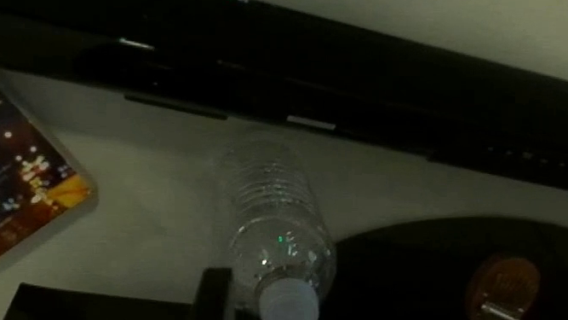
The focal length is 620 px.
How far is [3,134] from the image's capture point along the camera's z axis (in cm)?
41.3

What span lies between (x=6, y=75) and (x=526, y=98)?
33.5 centimetres

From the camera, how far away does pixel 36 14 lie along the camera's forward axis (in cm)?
33.8

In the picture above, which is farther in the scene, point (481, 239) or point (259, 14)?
point (481, 239)

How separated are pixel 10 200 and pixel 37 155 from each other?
1.57 inches

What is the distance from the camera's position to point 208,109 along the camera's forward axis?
37.5 cm

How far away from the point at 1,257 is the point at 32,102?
0.13m

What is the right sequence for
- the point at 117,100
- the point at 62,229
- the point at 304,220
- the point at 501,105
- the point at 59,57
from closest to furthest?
the point at 304,220 < the point at 59,57 < the point at 501,105 < the point at 117,100 < the point at 62,229

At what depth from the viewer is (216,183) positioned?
46.2 cm

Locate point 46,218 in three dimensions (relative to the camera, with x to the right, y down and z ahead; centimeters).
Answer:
(-16.8, 4.2, 44.2)

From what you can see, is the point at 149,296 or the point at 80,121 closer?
the point at 80,121

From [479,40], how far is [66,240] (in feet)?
1.11

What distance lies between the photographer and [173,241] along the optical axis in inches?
19.19

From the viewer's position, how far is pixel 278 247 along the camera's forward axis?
30.3 centimetres

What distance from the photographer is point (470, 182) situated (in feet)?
1.59

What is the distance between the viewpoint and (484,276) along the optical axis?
0.48m

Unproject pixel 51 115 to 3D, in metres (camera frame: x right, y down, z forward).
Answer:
(-0.158, -0.030, 0.430)

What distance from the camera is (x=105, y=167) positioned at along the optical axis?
452mm

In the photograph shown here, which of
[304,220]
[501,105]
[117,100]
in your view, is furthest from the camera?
[117,100]

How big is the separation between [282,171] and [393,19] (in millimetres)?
138

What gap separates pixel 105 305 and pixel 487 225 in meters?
0.30

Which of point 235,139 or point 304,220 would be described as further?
point 235,139

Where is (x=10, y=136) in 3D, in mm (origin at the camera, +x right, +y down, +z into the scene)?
(-180, -15, 414)
